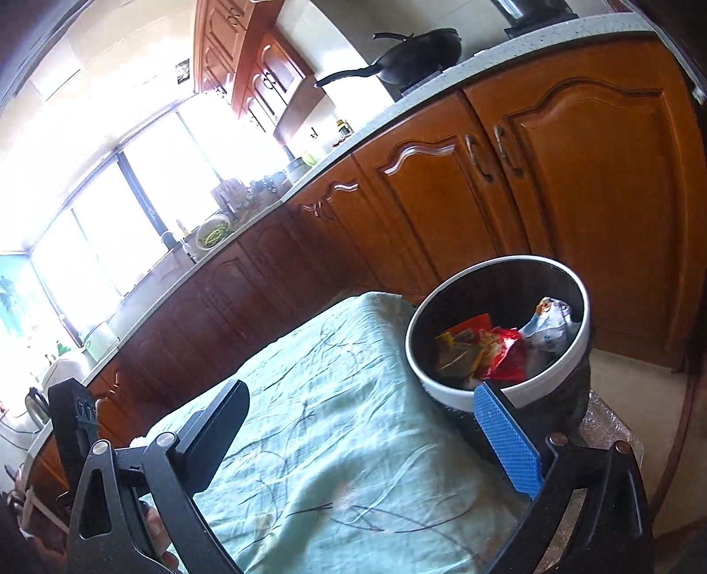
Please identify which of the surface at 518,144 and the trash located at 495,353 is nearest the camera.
The trash located at 495,353 is nearer.

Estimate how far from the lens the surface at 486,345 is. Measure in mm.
Roughly 272 millimetres.

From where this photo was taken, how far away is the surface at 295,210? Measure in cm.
The camera is 147.8 centimetres from the surface at 295,210.

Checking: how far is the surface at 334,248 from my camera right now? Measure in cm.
About 142.9 centimetres from the camera.

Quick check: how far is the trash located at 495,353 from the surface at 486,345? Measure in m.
roughly 0.020 metres

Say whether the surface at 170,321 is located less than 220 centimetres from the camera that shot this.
yes

